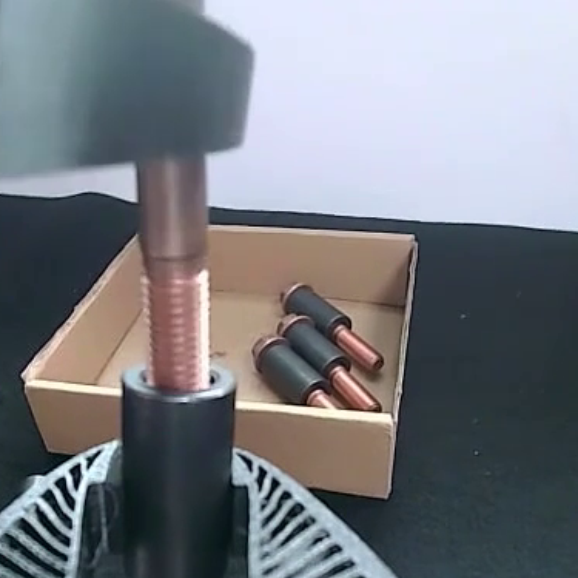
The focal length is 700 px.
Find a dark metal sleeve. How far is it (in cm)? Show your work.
Position in the image: (176, 507)
Edges: (122, 480), (230, 482)
Span in pixels = √((230 − 122)² + (482 − 480)²) = 108 px
True span ≈ 1.8 cm
Depth = focal length × true span / span in pixels = 700 × 1.8 / 108 = 11.7 cm
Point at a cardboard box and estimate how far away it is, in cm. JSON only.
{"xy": [338, 450], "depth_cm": 27.7}
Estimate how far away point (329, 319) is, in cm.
35.8
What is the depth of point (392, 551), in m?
0.27
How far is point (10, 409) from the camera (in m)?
0.35
